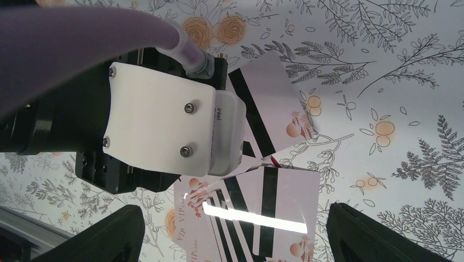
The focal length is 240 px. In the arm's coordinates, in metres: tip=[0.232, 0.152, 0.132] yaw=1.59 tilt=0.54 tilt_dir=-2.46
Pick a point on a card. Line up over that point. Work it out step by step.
Card: at (287, 196)
Where the gripper would land: (287, 167)
Error right in the image ≈ 0.000 m
Error up in the image ≈ -0.027 m
Image right, in the arm's axes = (cos(yaw), sin(yaw)) = (cos(1.59), sin(1.59)) = (-0.019, 1.000)
Image up, in the arm's axes = (-sin(yaw), cos(yaw)) = (-1.000, -0.019)
Move = error right · image right + error up · image up = 0.000 · (-0.019, 1.000) + (-0.027) · (-1.000, -0.019) = (0.027, 0.001) m
Target = tip + move = (0.232, 0.152) + (0.027, 0.001) = (0.259, 0.153) m
Distance to move = √(0.027² + 0.001²) = 0.027 m
Lined up to begin with (within 0.02 m)? 0.027 ≥ 0.02, so no
